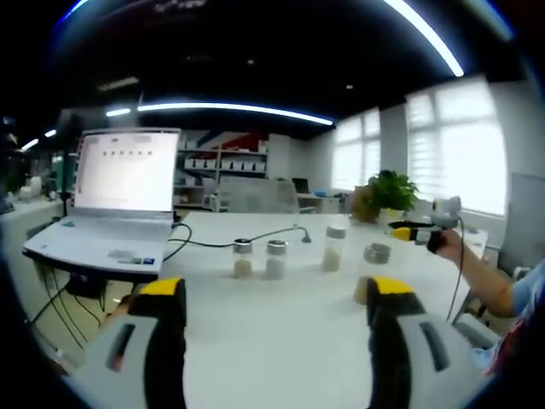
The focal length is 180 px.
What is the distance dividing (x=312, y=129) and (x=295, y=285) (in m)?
5.736

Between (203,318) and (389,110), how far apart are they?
3.621 m

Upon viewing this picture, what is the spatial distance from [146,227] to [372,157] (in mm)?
3636

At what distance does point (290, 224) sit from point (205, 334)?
83.8 cm

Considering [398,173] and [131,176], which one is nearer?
[131,176]

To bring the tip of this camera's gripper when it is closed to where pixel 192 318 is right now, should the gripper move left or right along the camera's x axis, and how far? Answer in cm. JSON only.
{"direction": "left", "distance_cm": 14.3}

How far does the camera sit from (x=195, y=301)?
28.0cm

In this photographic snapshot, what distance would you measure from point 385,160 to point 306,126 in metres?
3.270

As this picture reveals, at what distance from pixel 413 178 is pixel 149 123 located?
6.614 meters

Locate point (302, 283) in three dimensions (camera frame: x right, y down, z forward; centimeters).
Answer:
(6.2, 19.6, 39.6)

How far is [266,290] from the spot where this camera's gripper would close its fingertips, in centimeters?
27.5

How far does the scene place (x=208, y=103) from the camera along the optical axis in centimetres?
311.1

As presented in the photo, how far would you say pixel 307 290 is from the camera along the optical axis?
36.4 cm

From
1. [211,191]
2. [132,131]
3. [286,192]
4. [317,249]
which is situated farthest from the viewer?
[211,191]

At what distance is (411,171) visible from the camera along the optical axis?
2.184m

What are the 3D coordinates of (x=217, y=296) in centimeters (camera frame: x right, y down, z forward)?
(-12.1, 19.2, 31.0)

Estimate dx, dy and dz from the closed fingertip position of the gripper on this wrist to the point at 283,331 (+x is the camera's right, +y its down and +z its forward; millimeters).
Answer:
(12, 160, 108)

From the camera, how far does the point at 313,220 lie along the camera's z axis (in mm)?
1171

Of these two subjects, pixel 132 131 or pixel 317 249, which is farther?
pixel 317 249

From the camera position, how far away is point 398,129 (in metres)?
2.338

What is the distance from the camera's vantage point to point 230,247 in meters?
0.592

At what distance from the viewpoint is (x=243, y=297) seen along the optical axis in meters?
0.322

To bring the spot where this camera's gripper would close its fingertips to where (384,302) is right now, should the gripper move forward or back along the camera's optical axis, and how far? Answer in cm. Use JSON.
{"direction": "back", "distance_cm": 5.4}

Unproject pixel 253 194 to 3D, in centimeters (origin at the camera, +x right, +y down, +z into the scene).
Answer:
(-22.0, -6.8, 164.3)

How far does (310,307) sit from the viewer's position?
30.3cm

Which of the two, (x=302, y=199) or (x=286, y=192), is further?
(x=302, y=199)

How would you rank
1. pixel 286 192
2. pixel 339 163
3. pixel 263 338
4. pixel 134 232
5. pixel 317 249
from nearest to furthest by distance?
pixel 263 338, pixel 134 232, pixel 317 249, pixel 286 192, pixel 339 163
